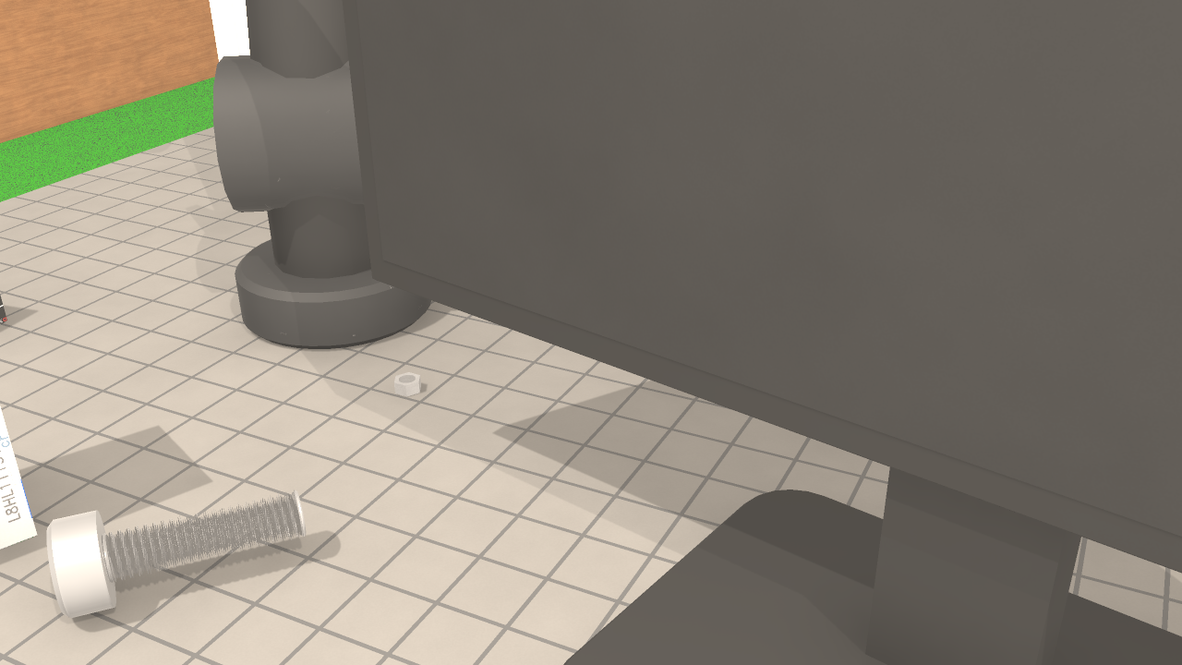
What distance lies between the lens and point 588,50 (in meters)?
0.357

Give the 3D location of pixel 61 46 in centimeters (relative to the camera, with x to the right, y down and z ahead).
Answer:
(-188.1, -101.5, 392.2)

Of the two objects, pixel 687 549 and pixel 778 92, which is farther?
pixel 687 549

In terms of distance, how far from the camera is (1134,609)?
1.389 feet

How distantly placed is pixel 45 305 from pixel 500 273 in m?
0.397

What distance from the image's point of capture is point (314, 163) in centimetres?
58.7

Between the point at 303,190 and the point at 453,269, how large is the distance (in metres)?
0.196

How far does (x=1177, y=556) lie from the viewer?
295mm

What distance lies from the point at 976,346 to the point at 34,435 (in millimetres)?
452

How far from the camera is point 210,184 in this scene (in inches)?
34.83

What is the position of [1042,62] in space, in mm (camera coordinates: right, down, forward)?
(111, -66, 271)

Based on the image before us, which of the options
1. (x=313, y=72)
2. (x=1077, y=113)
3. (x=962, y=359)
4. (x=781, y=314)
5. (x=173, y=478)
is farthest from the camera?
(x=313, y=72)

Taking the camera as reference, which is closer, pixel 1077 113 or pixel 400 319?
pixel 1077 113

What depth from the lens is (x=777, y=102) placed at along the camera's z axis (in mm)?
321

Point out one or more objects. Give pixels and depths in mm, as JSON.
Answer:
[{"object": "nut", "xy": [407, 384], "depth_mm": 573}]

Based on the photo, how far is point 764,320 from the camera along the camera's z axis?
352 millimetres

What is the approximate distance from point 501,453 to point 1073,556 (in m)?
0.264

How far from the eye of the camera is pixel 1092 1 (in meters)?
0.259
